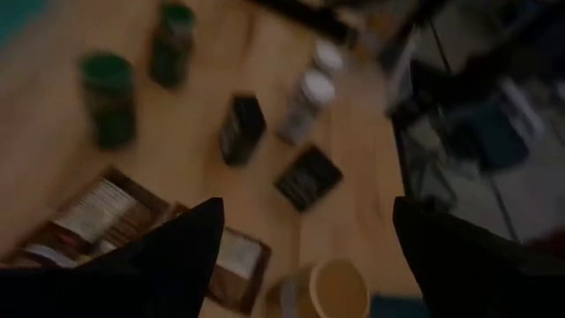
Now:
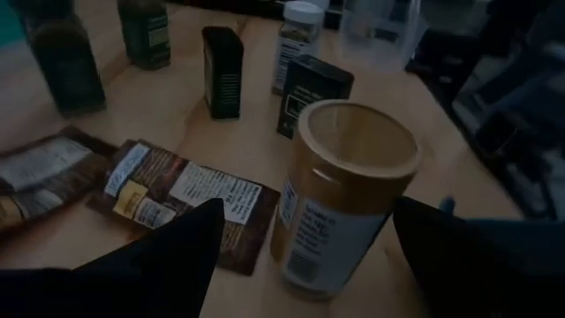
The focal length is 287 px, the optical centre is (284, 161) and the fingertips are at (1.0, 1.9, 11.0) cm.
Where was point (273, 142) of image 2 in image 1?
[270, 195]
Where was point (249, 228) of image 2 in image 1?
[250, 281]
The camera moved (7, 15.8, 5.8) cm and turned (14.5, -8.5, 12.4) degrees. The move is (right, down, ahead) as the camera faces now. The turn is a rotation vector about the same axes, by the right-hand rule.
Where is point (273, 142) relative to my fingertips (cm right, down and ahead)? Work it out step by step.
Match in image 1: (270, 195)
Lens distortion: small
Corrected for the turn = (270, 195) rotated by (-14.5, 8.5, -12.4) degrees = (330, 270)
Disparity in y = 270 - 142 = 128 px
Pixels from centre = 270 - 161 = 109 px
Depth = (focal length * move down - pixels from centre * move ahead) / disparity = (287 * 15.8 - 109 * 5.8) / 128 = (4534.6 - 632.2) / 128 = 3902.4 / 128 = 30.5 cm
Right of the camera = (x - centre x) * depth / focal length = (273 - 284) * 30.5 / 287 = -1.2 cm
Down from the camera = (y - centre y) * depth / focal length = (142 - 161) * 30.5 / 287 = -2.0 cm
Offset = (right, down, depth) - fingertips = (-1.2, -2.0, 30.5) - (1.0, 1.9, 11.0) = (-2.2, -3.9, 19.5) cm
Between the fingers? no
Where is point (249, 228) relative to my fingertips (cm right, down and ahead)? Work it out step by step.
Match in image 1: (250, 281)
Lens distortion: small
Corrected for the turn = (250, 281) rotated by (-14.5, 8.5, -12.4) degrees = (330, 379)
Disparity in y = 379 - 228 = 151 px
Pixels from centre = 379 - 161 = 218 px
Depth = (focal length * move down - pixels from centre * move ahead) / disparity = (287 * 15.8 - 218 * 5.8) / 151 = (4534.6 - 1264.4) / 151 = 3270.2 / 151 = 21.7 cm
Right of the camera = (x - centre x) * depth / focal length = (249 - 284) * 21.7 / 287 = -2.6 cm
Down from the camera = (y - centre y) * depth / focal length = (228 - 161) * 21.7 / 287 = 5.1 cm
Offset = (right, down, depth) - fingertips = (-2.6, 5.1, 21.7) - (1.0, 1.9, 11.0) = (-3.6, 3.2, 10.7) cm
Between the fingers? no
